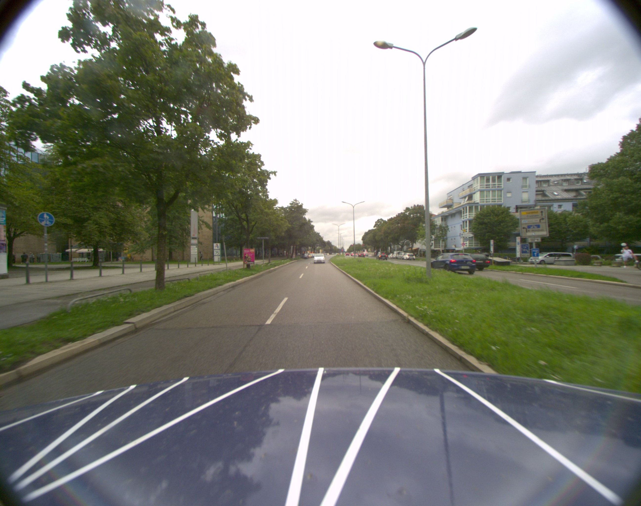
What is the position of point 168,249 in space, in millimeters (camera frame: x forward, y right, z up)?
(33241, -22631, 885)

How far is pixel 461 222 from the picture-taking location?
49.0 meters

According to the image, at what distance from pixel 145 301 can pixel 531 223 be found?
2340 cm

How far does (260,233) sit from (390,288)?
20083 millimetres

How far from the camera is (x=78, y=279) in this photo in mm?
12042

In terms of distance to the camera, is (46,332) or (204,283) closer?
(46,332)

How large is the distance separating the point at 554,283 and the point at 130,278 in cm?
2323

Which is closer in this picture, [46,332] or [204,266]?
[46,332]

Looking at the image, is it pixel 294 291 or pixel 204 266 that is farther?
pixel 204 266

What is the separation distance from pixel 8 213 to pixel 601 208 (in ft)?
171

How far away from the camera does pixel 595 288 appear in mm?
9970

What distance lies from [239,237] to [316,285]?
3304 cm

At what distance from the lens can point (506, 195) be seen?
43.1 metres

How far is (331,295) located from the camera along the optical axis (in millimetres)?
9059

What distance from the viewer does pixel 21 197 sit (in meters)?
14.7

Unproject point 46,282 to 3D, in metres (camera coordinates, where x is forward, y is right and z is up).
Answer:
(11.38, -13.94, -1.34)

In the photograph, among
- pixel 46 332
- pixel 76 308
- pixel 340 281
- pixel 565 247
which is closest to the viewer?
pixel 46 332

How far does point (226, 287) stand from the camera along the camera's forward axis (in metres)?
10.6

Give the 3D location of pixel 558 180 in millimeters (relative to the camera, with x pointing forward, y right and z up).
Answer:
(45893, 48300, 15184)

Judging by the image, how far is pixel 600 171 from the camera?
26754 millimetres

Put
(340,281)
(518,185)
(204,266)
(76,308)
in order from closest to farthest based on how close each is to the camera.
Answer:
1. (76,308)
2. (340,281)
3. (204,266)
4. (518,185)

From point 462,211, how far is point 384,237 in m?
20.8

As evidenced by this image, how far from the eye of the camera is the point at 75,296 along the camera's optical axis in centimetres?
779
